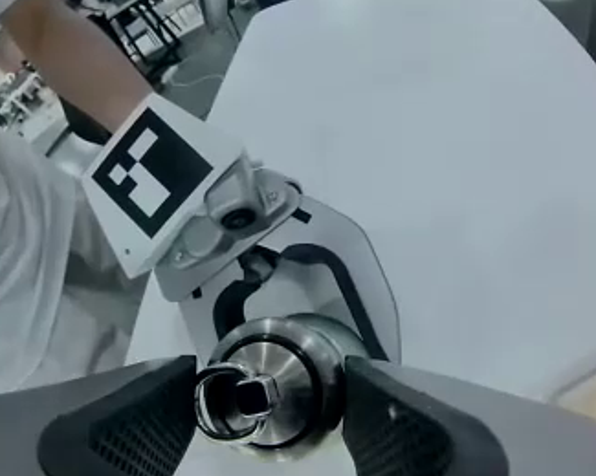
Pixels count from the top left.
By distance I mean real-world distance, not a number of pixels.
Q1. Checking: how far is point (x=233, y=378) from point (x=494, y=372)? Roughly is fine. Tell me briefly.
A1. About 0.19 meters apart.

Q2. For this image, determine the depth of point (x=386, y=409). Roughly is fine. Answer in a sentence.
A2. The camera is 0.07 meters from point (x=386, y=409).

Q3. what is distance of point (x=494, y=372) to the camera
Roughly is fine. Answer in a sentence.
A3. The depth is 0.17 meters.

Q4. Which is at a greater distance from the camera, point (x=176, y=162) or point (x=404, y=127)? Answer in a sentence.
A4. That would be point (x=404, y=127).

Q5. From where the camera is, is point (x=413, y=41) the more distant one compared to point (x=208, y=431)? Yes or no?
A5. Yes

Q6. What's the camera's distance to point (x=233, y=378)? Roughly is fine. Tell me briefly.
A6. Around 0.09 meters.

